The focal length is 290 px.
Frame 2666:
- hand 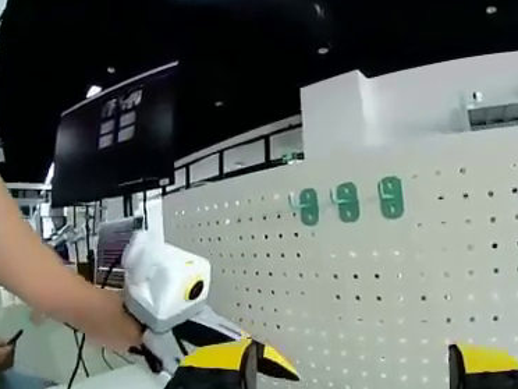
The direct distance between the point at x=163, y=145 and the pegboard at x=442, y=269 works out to 69.5 cm.
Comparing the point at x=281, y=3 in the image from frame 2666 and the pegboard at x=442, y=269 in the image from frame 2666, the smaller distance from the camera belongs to the pegboard at x=442, y=269 in the image from frame 2666.
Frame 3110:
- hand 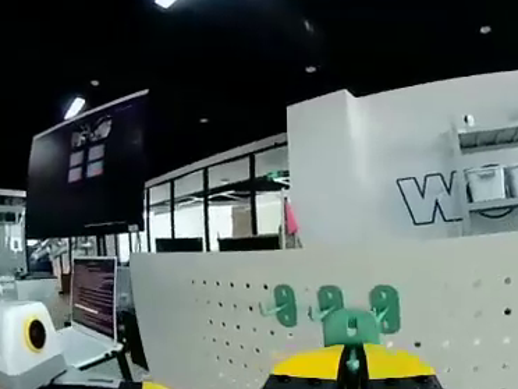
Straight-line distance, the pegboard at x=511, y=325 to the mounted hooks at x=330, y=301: 16.2 cm.
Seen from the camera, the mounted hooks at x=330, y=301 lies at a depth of 25.2 cm.
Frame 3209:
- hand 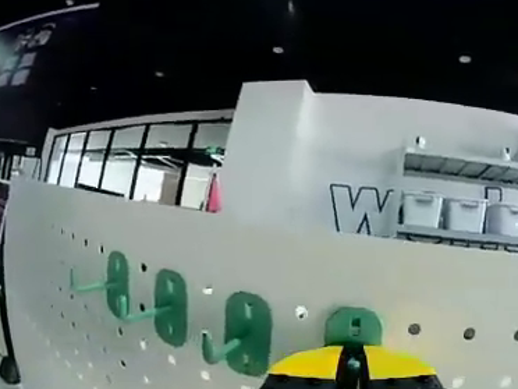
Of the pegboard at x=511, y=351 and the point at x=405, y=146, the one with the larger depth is the point at x=405, y=146.
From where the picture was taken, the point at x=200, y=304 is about 14.9 cm away.
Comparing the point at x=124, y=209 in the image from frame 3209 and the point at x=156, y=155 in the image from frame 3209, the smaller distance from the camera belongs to the point at x=124, y=209 in the image from frame 3209.
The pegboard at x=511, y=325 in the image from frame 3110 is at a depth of 14.8 cm.
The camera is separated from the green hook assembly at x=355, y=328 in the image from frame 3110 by 11.5 cm.
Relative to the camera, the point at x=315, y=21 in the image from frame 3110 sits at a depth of 213.8 cm.
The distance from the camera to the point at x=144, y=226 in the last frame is 17.4 cm.
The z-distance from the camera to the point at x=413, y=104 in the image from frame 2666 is 253.7 cm.
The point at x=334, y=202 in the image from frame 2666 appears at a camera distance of 33.1 cm.
